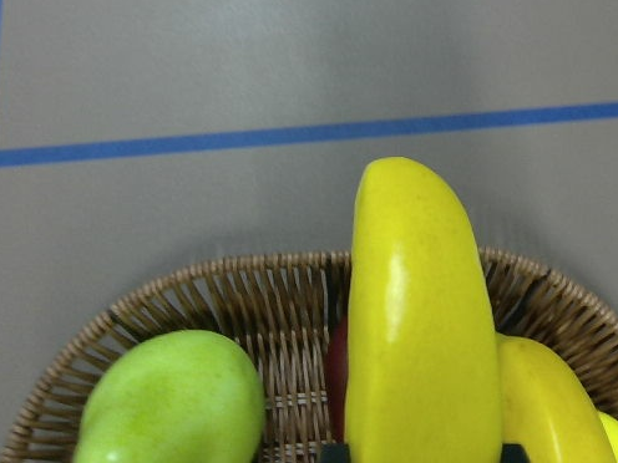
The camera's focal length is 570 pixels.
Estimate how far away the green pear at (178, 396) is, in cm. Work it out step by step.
Actual size: about 7.2 cm
Edge pixels: (90, 396), (263, 396)
Apparent size = 263 - 90 = 173 px
Depth = focal length * actual size / apparent size = 570 * 7.2 / 173 = 23.7 cm
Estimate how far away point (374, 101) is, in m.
0.343
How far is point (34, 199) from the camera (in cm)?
31.8
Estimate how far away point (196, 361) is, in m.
0.241
